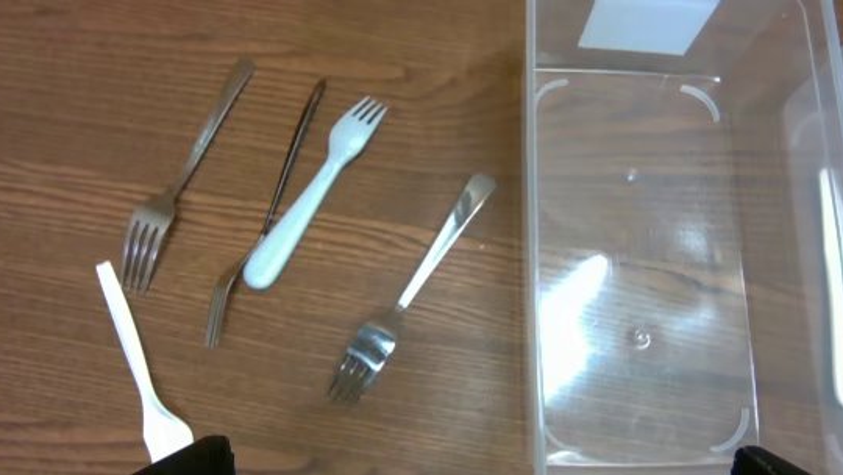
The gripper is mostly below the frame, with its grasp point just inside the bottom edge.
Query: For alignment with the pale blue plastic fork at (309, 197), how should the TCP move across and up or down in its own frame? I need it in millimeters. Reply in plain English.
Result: The alignment correction needed for the pale blue plastic fork at (309, 197) in gripper coordinates is 121 mm to the left and 29 mm down.
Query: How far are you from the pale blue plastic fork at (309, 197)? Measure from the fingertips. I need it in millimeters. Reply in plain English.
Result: The pale blue plastic fork at (309, 197) is located 297 mm from the end effector's fingertips.
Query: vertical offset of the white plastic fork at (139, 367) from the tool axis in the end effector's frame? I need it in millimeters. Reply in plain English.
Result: The up/down offset of the white plastic fork at (139, 367) from the tool axis, in the end effector's frame, is 117 mm down.
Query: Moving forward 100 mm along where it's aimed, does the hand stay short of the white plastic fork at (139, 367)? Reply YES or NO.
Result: YES.
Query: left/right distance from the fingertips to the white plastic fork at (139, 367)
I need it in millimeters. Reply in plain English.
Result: Seen from the wrist camera, the white plastic fork at (139, 367) is offset from the fingertips by 219 mm to the left.
